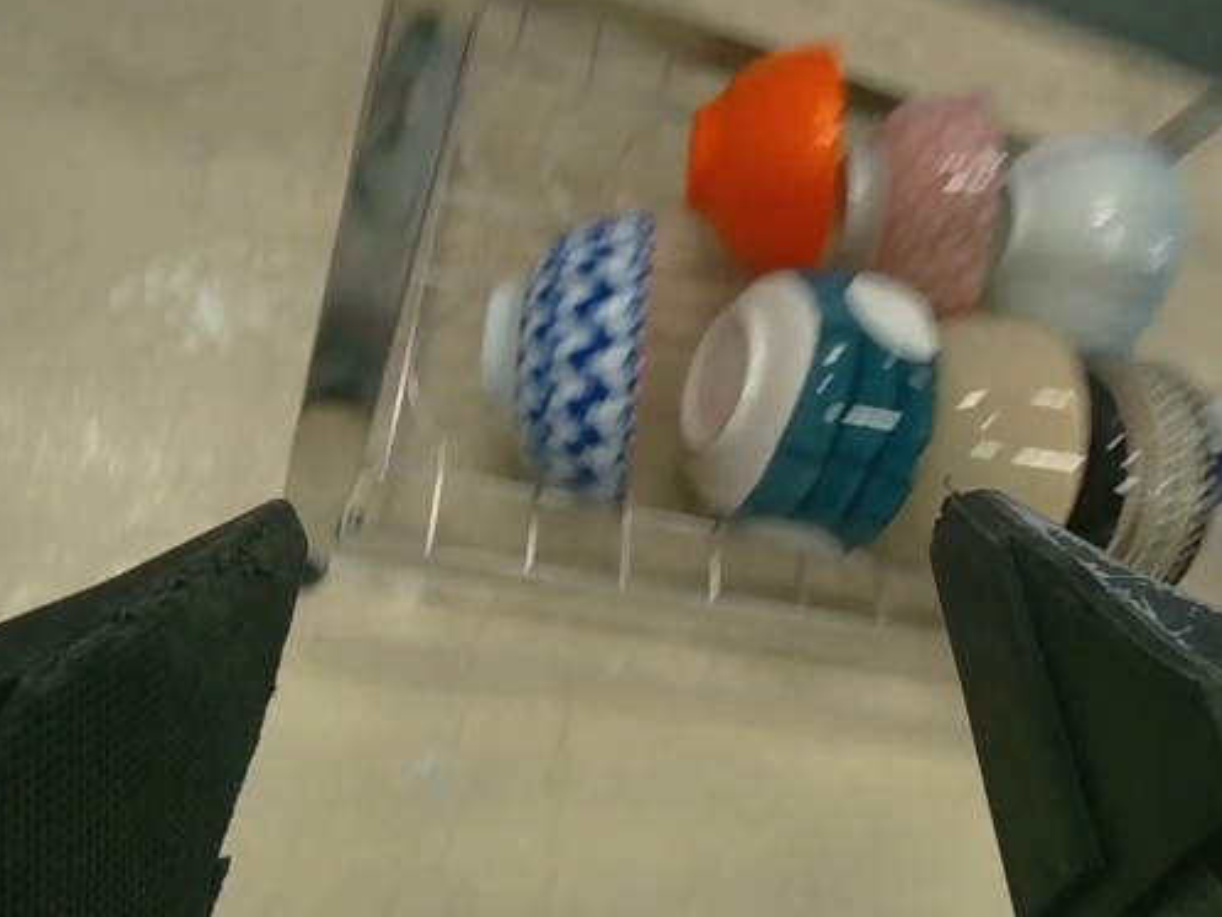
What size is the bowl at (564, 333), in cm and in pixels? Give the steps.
Actual size ≈ 9.2 cm
Edges: (548, 488), (575, 227)
Apparent size = √((575 − 548)² + (488 − 227)²) = 262 px
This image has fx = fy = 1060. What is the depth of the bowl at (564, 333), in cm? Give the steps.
Depth = focal length × actual size / apparent size = 1060 × 9.2 / 262 = 37.2 cm
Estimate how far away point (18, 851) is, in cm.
8.6
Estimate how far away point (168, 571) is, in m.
0.116
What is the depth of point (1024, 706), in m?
0.125
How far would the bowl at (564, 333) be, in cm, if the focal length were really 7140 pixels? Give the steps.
Depth = focal length × actual size / apparent size = 7140 × 9.2 / 262 = 250.7 cm
